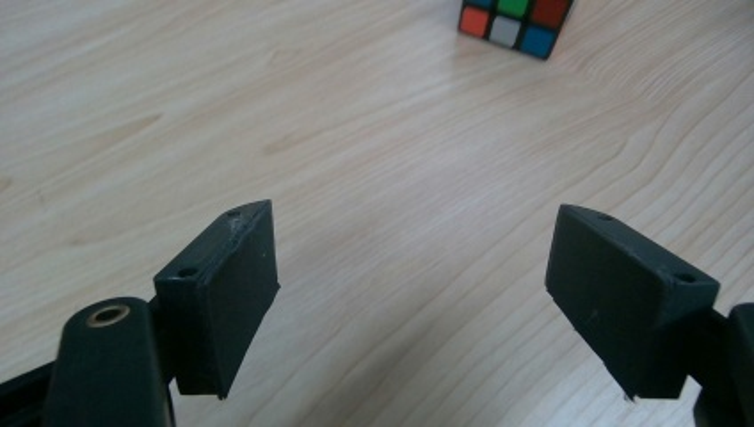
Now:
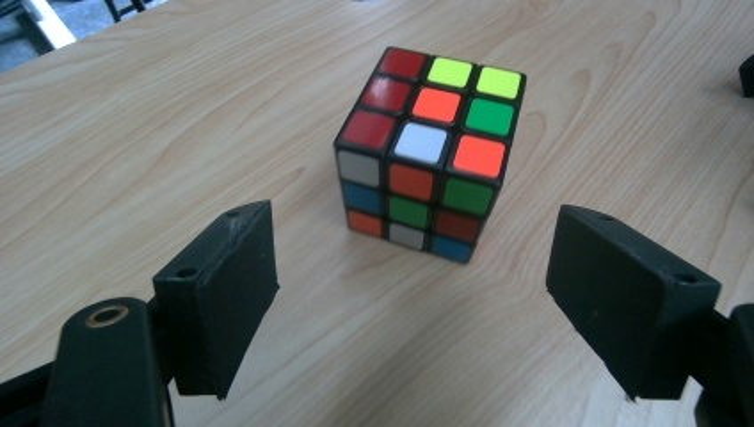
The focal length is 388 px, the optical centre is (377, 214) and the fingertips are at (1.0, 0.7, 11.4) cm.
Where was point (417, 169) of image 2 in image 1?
out of view
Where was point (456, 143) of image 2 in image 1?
out of view
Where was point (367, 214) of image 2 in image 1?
[479, 8]
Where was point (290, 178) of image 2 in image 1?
[412, 0]
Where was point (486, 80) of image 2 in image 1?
out of view
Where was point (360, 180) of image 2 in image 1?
out of view
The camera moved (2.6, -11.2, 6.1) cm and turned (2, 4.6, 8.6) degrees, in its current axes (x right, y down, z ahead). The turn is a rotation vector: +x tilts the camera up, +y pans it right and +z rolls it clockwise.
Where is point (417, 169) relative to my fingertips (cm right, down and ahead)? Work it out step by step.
Match in image 1: out of view, so can't triangulate
Depth ≈ 12.5 cm
Right of the camera = (x - centre x) * depth / focal length = (417 - 377) * 12.5 / 388 = 1.3 cm
Down from the camera = (y - centre y) * depth / focal length = (169 - 214) * 12.5 / 388 = -1.4 cm
Offset = (right, down, depth) - fingertips = (1.3, -1.4, 12.5) - (1.0, 0.7, 11.4) = (0.3, -2.1, 1.1) cm
Is that point where the fingertips would close? no
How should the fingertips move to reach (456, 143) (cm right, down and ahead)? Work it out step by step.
Match in image 1: out of view, so can't triangulate
Depth ≈ 12.6 cm
Right of the camera = (x - centre x) * depth / focal length = (456 - 377) * 12.6 / 388 = 2.6 cm
Down from the camera = (y - centre y) * depth / focal length = (143 - 214) * 12.6 / 388 = -2.3 cm
Offset = (right, down, depth) - fingertips = (2.6, -2.3, 12.6) - (1.0, 0.7, 11.4) = (1.6, -3.0, 1.2) cm
Is that point where the fingertips would close? no
